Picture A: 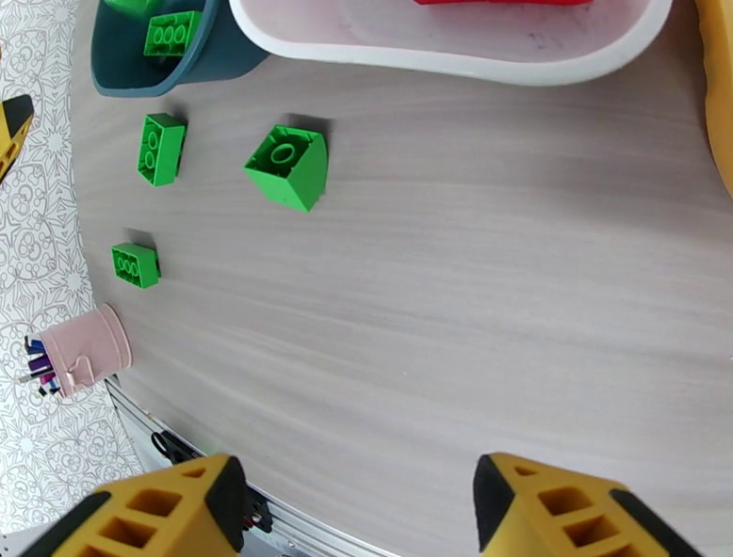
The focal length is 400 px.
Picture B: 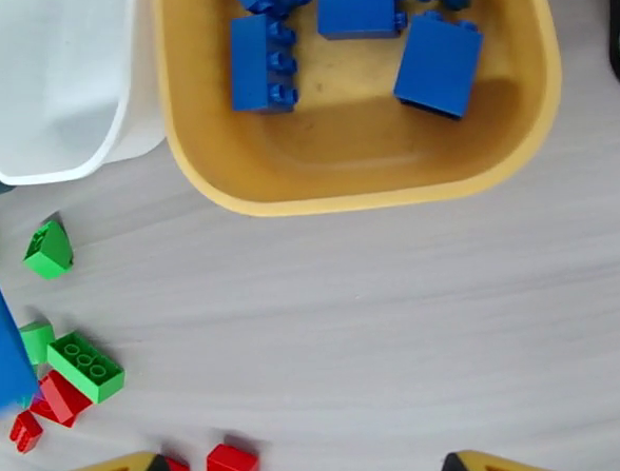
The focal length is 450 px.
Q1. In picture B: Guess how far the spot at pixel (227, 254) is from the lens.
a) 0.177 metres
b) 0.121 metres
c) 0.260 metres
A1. c

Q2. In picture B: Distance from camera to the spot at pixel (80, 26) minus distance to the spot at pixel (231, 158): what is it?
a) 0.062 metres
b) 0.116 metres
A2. a

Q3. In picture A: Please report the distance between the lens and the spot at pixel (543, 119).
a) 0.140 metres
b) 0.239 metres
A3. a

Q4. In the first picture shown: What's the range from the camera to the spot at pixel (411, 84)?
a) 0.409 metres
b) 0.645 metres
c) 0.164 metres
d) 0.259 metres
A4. c

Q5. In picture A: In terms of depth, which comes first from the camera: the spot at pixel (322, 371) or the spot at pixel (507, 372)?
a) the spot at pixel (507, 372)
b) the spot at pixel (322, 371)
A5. a

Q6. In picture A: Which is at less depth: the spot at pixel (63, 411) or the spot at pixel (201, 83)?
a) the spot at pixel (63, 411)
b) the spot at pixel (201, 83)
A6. b

